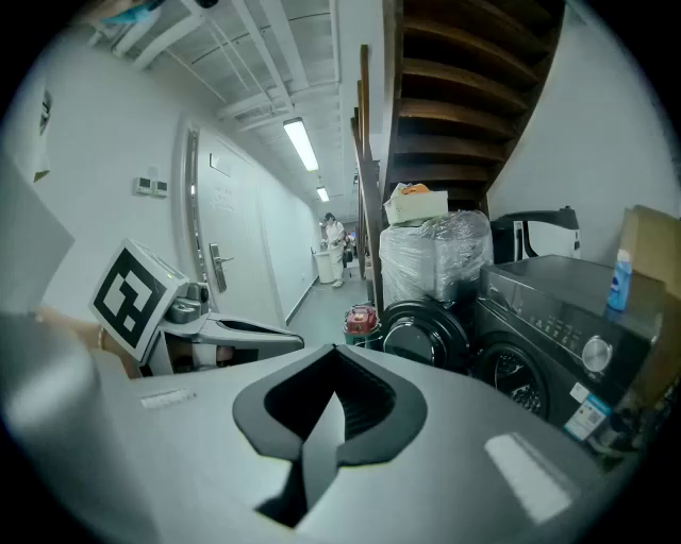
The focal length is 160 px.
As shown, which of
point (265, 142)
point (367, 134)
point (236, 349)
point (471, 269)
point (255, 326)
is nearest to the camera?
point (236, 349)

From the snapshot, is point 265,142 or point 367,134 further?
point 265,142

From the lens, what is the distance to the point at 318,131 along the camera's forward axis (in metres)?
1.704

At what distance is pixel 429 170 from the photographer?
114.2cm

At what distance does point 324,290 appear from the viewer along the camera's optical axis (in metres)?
3.188

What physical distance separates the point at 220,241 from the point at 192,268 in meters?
0.318

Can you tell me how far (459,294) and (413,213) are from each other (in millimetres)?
480

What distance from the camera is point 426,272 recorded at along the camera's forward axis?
28.21 inches

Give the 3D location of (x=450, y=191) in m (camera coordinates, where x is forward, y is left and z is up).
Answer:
(1.374, -1.140, 0.799)

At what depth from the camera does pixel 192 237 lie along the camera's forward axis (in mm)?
763

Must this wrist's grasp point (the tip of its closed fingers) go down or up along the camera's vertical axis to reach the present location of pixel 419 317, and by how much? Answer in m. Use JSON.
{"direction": "down", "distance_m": 0.160}

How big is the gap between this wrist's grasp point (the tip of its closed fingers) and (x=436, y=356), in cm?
68.9

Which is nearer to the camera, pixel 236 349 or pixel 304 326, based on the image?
pixel 236 349

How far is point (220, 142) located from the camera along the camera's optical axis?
0.944 metres

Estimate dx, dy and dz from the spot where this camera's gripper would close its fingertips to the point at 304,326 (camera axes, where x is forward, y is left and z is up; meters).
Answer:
(1.872, 0.451, -0.696)

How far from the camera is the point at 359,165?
140.7cm

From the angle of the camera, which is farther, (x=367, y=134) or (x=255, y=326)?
(x=367, y=134)

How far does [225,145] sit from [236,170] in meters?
0.258

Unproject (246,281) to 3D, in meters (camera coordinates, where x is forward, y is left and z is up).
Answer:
(1.287, 0.823, -0.107)

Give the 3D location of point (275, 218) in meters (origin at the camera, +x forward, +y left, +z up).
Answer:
(2.043, 0.888, 0.690)

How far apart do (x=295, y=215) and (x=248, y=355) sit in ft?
10.137

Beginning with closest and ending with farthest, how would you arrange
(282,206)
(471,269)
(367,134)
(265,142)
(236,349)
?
(236,349) → (471,269) → (367,134) → (265,142) → (282,206)

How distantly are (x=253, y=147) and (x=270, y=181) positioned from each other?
0.524m

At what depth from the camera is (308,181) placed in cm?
331.8

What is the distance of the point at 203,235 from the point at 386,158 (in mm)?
1370

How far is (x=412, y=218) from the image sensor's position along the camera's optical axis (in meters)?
0.803

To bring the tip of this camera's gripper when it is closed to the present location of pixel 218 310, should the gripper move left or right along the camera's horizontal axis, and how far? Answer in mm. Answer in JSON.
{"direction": "left", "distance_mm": 814}
